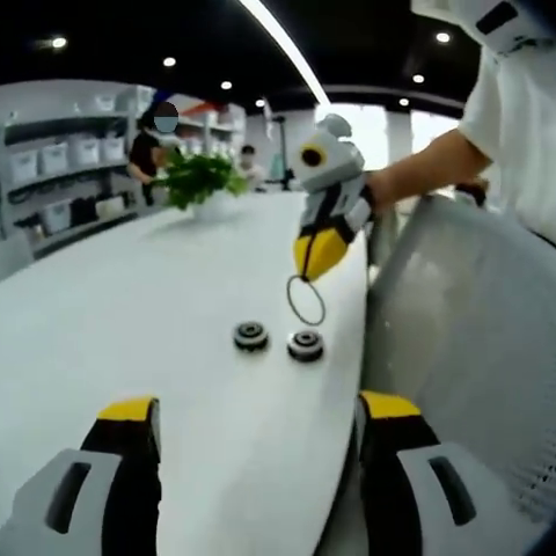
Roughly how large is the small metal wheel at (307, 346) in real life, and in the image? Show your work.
Physical span ≈ 4.0 cm
Edge pixels: (287, 346), (323, 346)
Span in pixels = 323 − 287 = 36 px
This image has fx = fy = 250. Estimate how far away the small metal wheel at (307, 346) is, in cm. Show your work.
Distance = focal length × physical span / span in pixels = 250 × 4.0 / 36 = 27.8 cm
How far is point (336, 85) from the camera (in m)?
3.165
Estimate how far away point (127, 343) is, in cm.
30.0
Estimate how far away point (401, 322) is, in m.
0.269
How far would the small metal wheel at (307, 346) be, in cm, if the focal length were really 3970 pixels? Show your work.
Distance = focal length × physical span / span in pixels = 3970 × 4.0 / 36 = 441.1 cm
